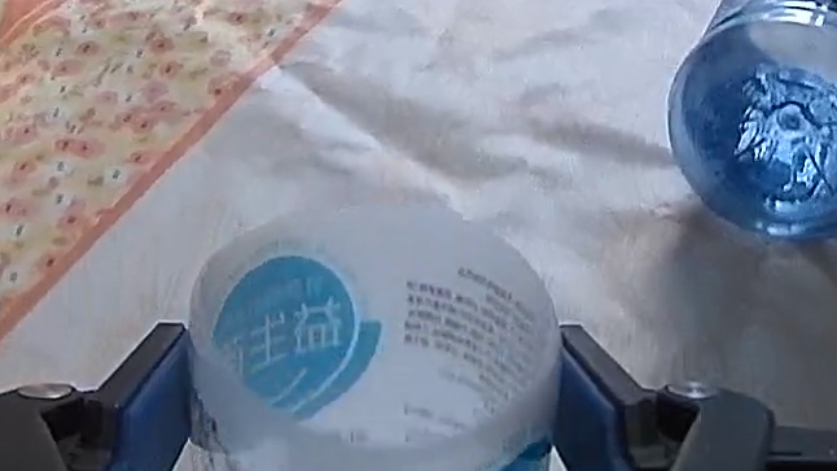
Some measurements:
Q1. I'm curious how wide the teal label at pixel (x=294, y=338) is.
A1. about 1.7cm

